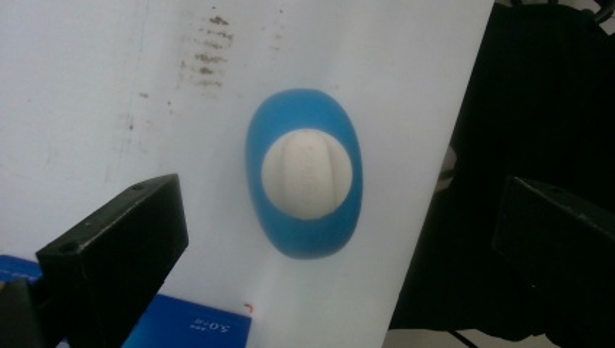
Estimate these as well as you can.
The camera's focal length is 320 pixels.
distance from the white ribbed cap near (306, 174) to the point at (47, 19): 31.1 cm
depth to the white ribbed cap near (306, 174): 10.9 cm
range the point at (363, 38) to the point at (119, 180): 26.1 cm
